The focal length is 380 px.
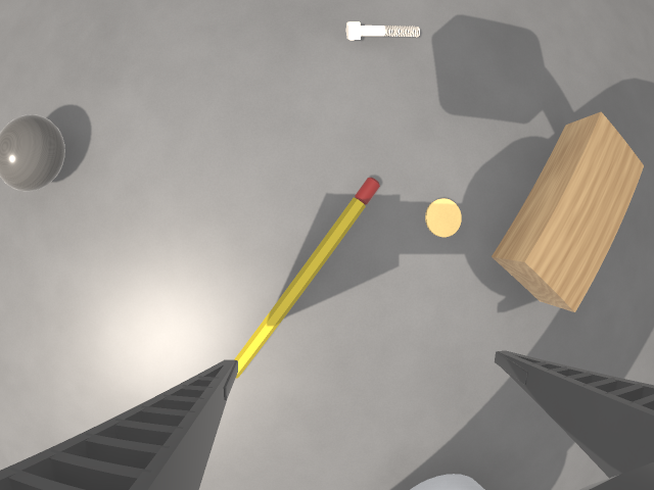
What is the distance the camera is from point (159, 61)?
0.17 metres

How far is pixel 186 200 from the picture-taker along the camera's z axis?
0.560 feet

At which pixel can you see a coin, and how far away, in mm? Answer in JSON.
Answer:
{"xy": [442, 217], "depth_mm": 178}

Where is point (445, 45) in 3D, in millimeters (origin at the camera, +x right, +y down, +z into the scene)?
(64, -105, 177)

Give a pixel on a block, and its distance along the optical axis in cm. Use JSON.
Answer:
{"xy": [571, 213], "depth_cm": 15.2}

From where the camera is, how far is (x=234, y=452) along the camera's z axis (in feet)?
0.58

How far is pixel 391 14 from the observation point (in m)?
0.17

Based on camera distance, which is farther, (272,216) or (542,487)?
(542,487)

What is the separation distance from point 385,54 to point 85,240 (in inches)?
7.11

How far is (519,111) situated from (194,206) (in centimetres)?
17.7

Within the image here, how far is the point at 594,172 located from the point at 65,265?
0.894ft

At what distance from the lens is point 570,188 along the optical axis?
0.497 feet

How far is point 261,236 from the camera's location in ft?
0.57

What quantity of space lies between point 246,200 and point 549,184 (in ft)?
0.49

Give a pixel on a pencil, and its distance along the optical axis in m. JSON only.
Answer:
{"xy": [307, 274], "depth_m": 0.170}

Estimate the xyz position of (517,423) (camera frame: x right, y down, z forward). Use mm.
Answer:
(115, 104, 189)

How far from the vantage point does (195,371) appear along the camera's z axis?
0.17 m

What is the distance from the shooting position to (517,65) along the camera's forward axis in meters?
0.18

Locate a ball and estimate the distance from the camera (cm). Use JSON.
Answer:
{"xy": [29, 152], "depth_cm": 13.0}

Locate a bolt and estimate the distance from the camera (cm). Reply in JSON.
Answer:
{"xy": [379, 31], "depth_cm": 16.7}
